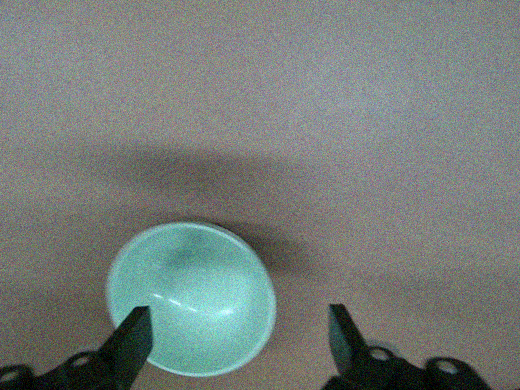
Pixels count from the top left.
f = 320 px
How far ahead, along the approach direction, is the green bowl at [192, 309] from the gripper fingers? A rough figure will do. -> 0.13 m
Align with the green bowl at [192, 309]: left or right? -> left
